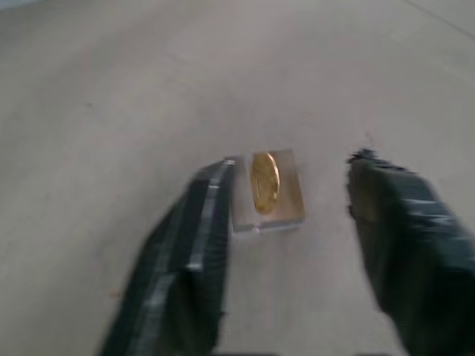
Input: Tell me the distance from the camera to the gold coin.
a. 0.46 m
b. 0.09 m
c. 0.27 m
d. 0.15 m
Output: d
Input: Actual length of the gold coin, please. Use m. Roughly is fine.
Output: 0.03 m.
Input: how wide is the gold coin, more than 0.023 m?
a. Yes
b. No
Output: b
